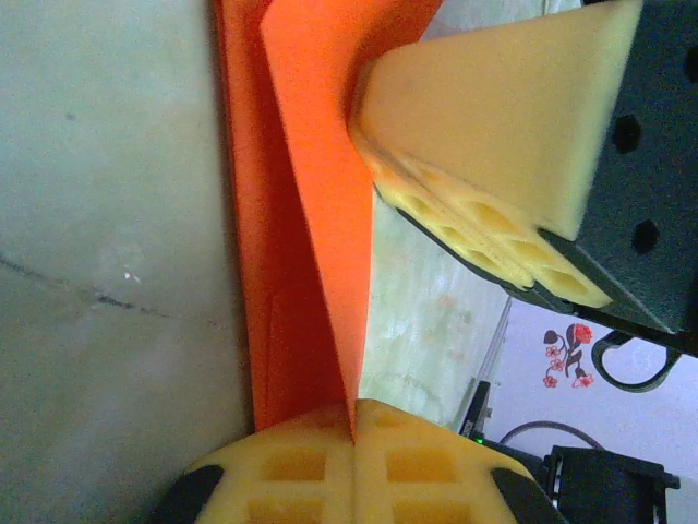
1. What's the camera depth reading for the surface at 665,310 in cm? Leave out the unit.
7.6
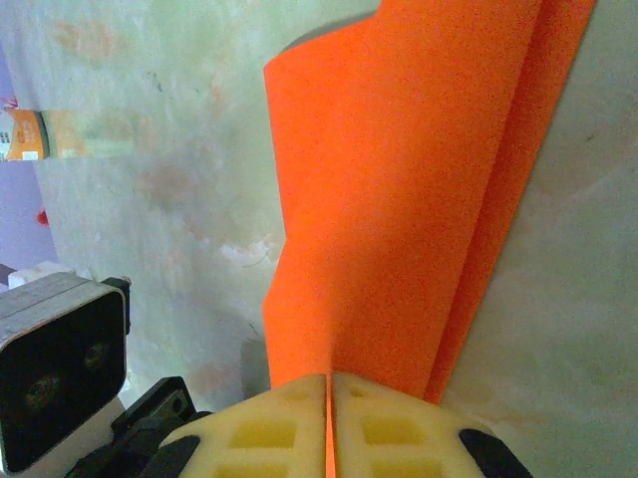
2. What's the camera depth reading for the surface at 191,157 in cm? Leave out the unit.
16.2
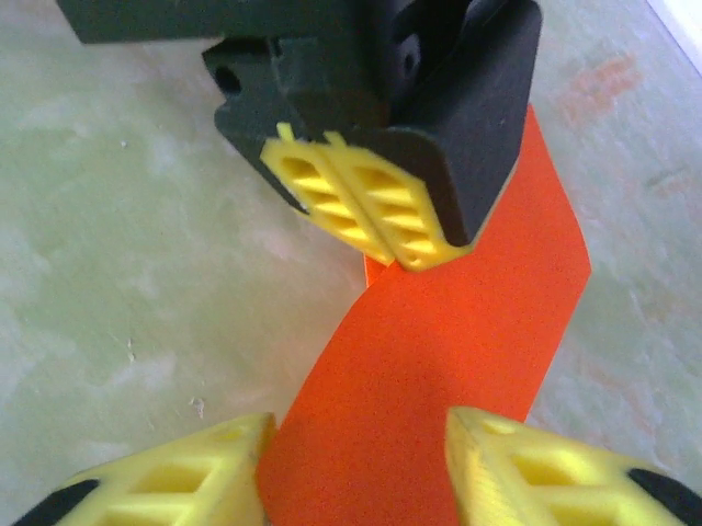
3. What's the camera depth reading for the surface at 24,18 in cm? Leave out the unit.
13.7
